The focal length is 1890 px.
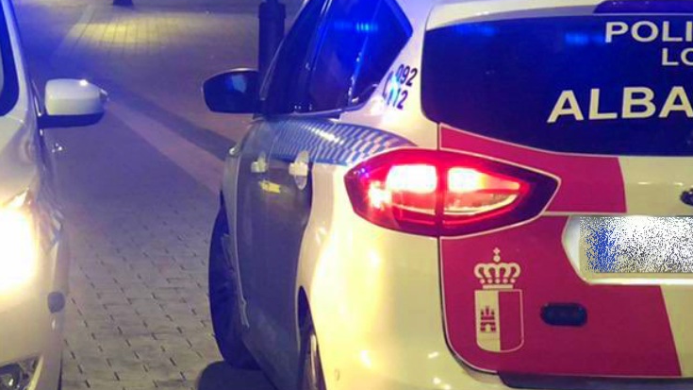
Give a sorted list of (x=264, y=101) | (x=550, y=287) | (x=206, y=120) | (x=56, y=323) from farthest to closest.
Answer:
(x=206, y=120) → (x=264, y=101) → (x=56, y=323) → (x=550, y=287)

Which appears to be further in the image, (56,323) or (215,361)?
(215,361)

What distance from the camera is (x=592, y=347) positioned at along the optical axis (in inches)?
178

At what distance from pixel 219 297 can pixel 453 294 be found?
3047 mm

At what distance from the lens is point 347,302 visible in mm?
4749

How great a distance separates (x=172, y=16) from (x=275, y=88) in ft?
91.8

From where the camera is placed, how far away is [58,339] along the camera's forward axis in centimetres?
555

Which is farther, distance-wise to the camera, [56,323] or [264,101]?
[264,101]

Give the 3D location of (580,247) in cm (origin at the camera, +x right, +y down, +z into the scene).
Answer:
(56, 13, 457)

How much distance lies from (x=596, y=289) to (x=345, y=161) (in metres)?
0.79

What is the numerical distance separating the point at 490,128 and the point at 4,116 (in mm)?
2008

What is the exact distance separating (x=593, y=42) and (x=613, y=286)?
0.66 meters

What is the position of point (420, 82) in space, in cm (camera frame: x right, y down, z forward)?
(19, -28, 480)

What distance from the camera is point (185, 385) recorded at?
714cm

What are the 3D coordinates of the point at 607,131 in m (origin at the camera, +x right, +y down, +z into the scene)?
(0.64, -0.15, 4.66)

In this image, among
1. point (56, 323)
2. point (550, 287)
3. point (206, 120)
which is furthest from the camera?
point (206, 120)

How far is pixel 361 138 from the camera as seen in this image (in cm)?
496

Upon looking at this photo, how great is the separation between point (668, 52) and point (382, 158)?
77 cm

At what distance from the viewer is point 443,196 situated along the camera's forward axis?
4.58 m

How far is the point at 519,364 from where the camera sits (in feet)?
14.8

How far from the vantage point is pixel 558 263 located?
454cm

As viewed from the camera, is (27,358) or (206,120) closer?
(27,358)

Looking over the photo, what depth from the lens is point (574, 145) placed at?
4.63 m
